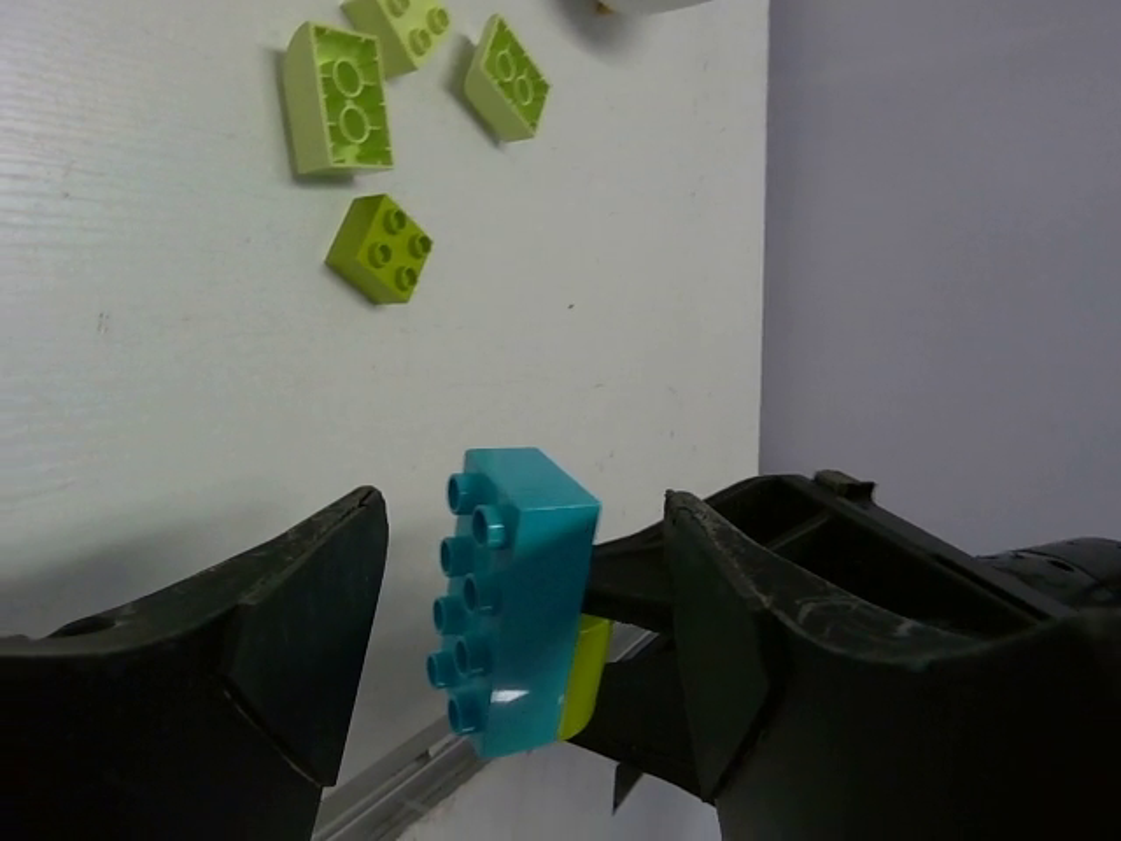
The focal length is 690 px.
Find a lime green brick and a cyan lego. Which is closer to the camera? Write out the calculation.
Lime green brick: pixel (333, 65), depth: about 24.3 cm
Cyan lego: pixel (515, 561), depth: about 13.8 cm
Compare the depths: 13.8 < 24.3
Answer: cyan lego
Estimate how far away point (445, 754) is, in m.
0.359
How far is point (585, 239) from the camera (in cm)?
43.0
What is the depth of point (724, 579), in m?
0.095
